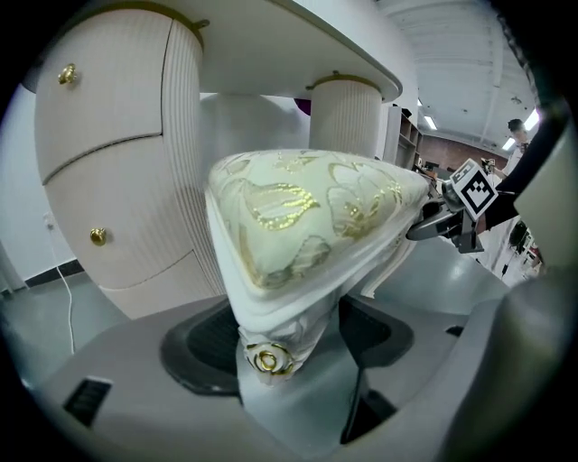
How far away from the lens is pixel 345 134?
0.386 meters

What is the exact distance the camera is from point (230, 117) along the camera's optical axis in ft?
1.671

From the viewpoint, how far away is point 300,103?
56.1 centimetres

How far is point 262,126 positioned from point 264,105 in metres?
0.115

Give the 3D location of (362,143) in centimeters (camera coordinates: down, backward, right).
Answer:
(-29.7, -39.4, 25.4)

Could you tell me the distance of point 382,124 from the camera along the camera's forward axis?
3.068 feet

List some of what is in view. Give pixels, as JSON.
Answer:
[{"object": "worktop", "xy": [297, 54]}]

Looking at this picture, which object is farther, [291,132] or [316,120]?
[291,132]

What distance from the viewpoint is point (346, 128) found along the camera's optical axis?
375mm

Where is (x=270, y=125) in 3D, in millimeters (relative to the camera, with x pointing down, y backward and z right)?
(-543, -610, -98)

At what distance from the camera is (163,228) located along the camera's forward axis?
225 millimetres

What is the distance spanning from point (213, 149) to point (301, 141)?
490mm

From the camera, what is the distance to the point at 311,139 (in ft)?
1.586

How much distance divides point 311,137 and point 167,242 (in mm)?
583

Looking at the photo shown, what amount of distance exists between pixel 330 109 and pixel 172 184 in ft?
1.689

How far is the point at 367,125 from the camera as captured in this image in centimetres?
36.1
